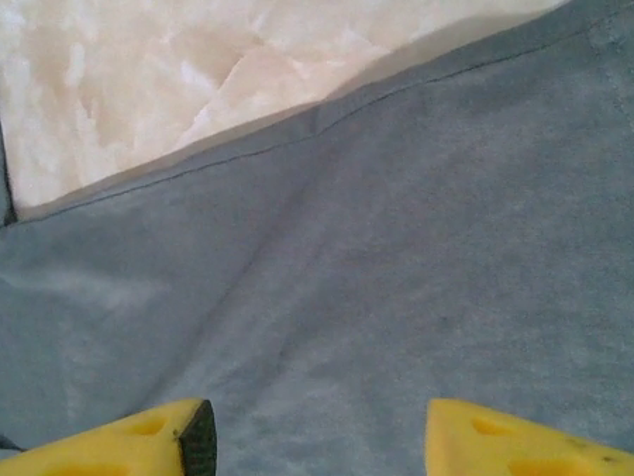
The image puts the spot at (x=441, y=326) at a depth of 21.5 cm.
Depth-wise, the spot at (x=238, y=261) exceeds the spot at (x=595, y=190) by 8.2 cm.
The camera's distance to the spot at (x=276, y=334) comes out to 25.7 cm.
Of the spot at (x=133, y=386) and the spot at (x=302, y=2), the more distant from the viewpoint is the spot at (x=133, y=386).
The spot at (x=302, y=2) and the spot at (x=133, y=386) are 22.6 cm apart.
